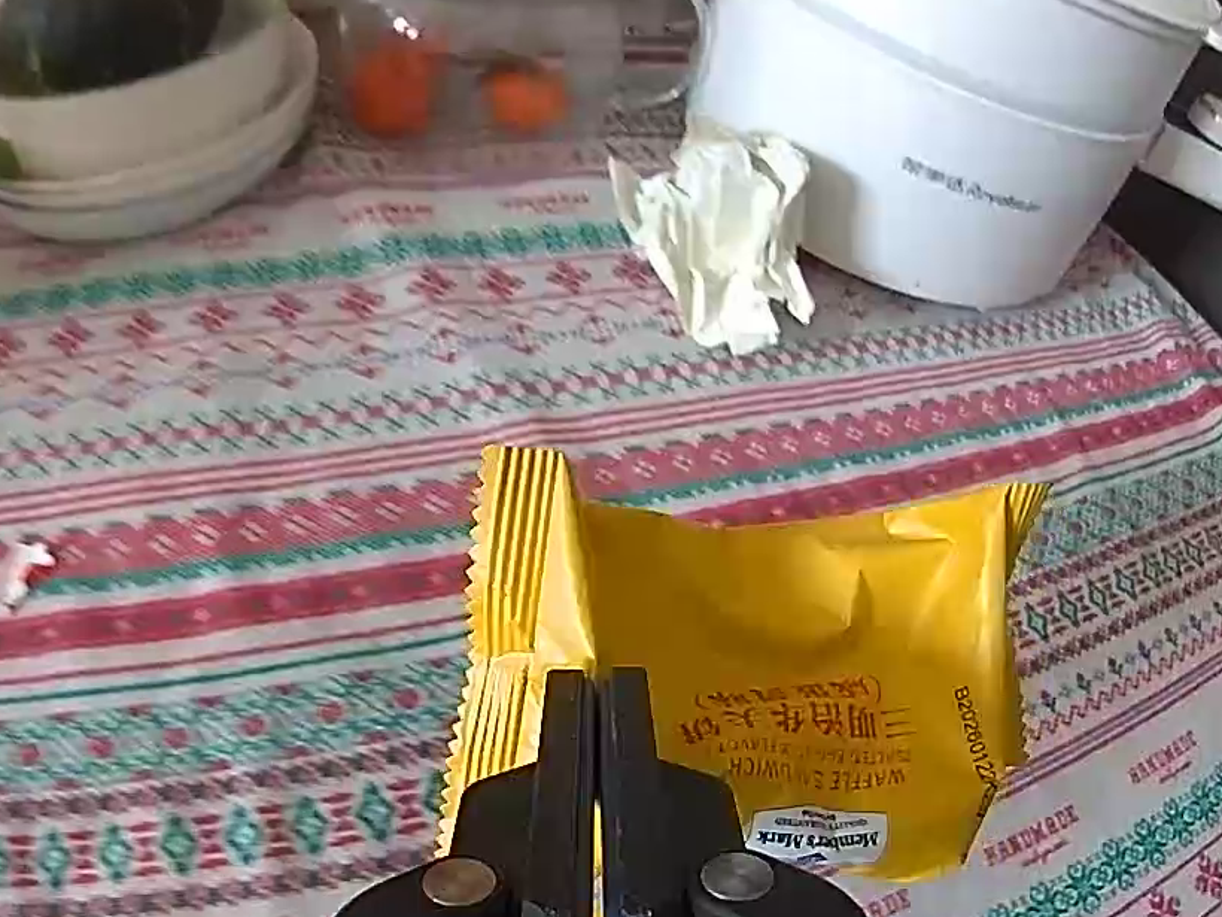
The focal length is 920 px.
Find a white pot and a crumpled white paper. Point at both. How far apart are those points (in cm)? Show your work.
White pot: pixel (954, 85), depth: about 28.9 cm
Crumpled white paper: pixel (726, 234), depth: about 32.6 cm
Offset in the image plane: about 9.5 cm
Depth offset = 32.6 - 28.9 = 3.7 cm
Total distance = sqrt(offset in the image plane^2 + depth offset^2) = sqrt(9.5^2 + 3.7^2) = 10.2 cm
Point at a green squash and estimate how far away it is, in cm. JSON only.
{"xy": [112, 55], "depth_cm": 28.3}
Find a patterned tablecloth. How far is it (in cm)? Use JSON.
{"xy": [30, 577], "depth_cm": 22.7}
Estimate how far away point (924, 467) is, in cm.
32.3
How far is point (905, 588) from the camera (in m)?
0.144
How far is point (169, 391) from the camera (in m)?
0.280
